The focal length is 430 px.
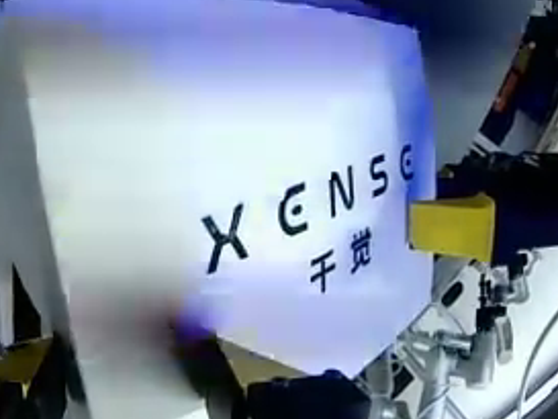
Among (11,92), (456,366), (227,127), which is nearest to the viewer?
(11,92)

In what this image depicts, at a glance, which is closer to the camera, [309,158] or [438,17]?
[309,158]

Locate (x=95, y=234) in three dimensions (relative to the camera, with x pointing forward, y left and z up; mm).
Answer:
(81, 36, -5)

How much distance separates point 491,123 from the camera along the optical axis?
3.88 m

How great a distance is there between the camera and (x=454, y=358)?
53.54 inches

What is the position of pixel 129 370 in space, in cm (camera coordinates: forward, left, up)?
(9.0, 3.2, -3.8)

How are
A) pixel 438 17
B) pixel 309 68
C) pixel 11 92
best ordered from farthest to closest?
pixel 438 17, pixel 309 68, pixel 11 92

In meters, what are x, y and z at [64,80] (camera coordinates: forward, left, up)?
(0.073, 0.040, 0.025)

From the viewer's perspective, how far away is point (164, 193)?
9.2 cm

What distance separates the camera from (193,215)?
0.10 metres

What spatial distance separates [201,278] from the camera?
0.10 metres

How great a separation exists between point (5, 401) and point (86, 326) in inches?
0.94

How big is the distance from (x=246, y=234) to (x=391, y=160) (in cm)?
9.0

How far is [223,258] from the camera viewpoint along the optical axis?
109 millimetres

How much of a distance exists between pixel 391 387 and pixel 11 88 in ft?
6.36

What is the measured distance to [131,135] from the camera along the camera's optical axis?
8.5 cm

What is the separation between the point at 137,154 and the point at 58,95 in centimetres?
2.1

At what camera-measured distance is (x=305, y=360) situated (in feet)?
0.49

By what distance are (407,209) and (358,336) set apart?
62 mm

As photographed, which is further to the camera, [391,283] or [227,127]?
[391,283]

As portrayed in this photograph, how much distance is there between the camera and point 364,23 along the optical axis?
0.508 feet

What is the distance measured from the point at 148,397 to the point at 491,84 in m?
0.61

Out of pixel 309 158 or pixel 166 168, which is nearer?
pixel 166 168
